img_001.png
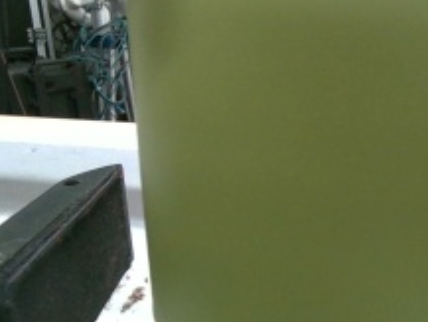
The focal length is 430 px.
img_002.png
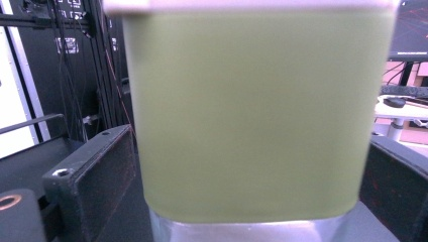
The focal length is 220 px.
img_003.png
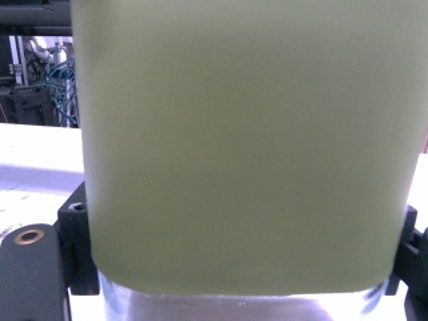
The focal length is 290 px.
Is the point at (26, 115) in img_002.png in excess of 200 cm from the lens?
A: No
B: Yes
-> A
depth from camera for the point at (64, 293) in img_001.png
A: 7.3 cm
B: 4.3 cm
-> A
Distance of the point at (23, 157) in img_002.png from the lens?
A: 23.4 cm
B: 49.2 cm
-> A
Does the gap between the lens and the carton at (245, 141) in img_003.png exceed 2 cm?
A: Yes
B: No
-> A
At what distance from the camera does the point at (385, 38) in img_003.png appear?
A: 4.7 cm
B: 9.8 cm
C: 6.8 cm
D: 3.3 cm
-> A
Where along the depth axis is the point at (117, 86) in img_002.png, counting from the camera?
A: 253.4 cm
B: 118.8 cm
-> B
